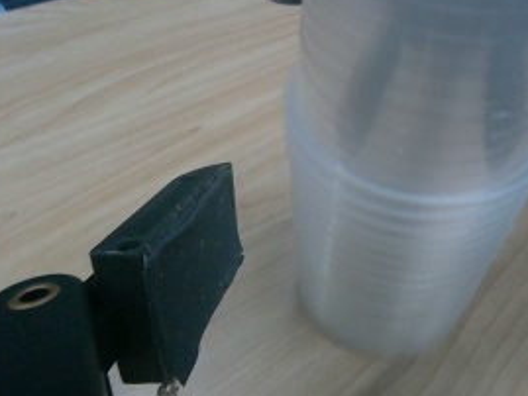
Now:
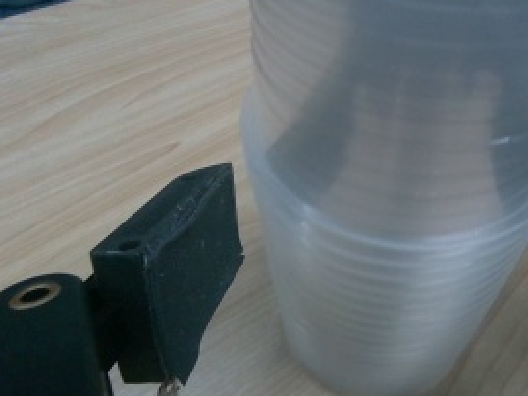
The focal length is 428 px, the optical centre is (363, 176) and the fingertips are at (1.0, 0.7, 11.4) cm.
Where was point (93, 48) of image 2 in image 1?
[116, 36]
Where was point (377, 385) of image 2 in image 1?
[385, 340]
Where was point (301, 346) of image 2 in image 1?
[318, 303]
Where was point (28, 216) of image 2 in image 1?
[64, 190]
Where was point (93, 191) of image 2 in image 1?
[122, 168]
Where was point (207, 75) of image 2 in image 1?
[225, 64]
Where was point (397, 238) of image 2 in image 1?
[412, 192]
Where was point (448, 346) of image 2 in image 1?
[450, 302]
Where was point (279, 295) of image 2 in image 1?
[304, 253]
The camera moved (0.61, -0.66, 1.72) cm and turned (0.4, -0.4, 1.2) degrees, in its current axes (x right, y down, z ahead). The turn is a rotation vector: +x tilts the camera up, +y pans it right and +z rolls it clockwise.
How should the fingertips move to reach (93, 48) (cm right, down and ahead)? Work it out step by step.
In image 1: (116, 36)
Lens distortion: small
With the camera's turn undone = (116, 36) rotated by (-0.4, 0.4, -1.2) degrees = (118, 45)
Shift in x = 118 - 93 = 25 px
Pixels from centre = 118 - 363 = -245 px
Depth = (focal length * move right - pixels from centre * move ahead) / shift = (428 * 0.61 - (-245) * 1.72) / 25 = (261.08 - (-421.4)) / 25 = 682.48 / 25 = 27.3 cm
Right of the camera ≈ -17.4 cm
Down from the camera ≈ -8.3 cm
From the fingertips = (right, down, depth) - fingertips = (-17.4, -8.3, 27.3) - (1.0, 0.7, 11.4) = (-18.4, -9.0, 15.9) cm
Between the fingers? no
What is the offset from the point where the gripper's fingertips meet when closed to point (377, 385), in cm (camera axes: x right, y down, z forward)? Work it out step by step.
In image 1: (385, 340)
Lens distortion: small
With the camera's turn undone = (385, 340) rotated by (-0.4, 0.4, -1.2) degrees = (392, 343)
Shift in y = 343 - 385 = -42 px
Pixels from centre = 343 - 176 = 167 px
Depth = (focal length * move down - pixels from centre * move ahead) / shift = (428 * (-0.66) - 167 * 1.72) / (-42) = (-282.48 - 287.24) / (-42) = -569.72 / (-42) = 13.6 cm
Right of the camera = (x - centre x) * depth / focal length = (377 - 363) * 13.6 / 428 = 0.4 cm
Down from the camera = (y - centre y) * depth / focal length = (385 - 176) * 13.6 / 428 = 6.6 cm
From the fingertips = (right, down, depth) - fingertips = (0.4, 6.6, 13.6) - (1.0, 0.7, 11.4) = (-0.6, 5.9, 2.2) cm
Between the fingers? no
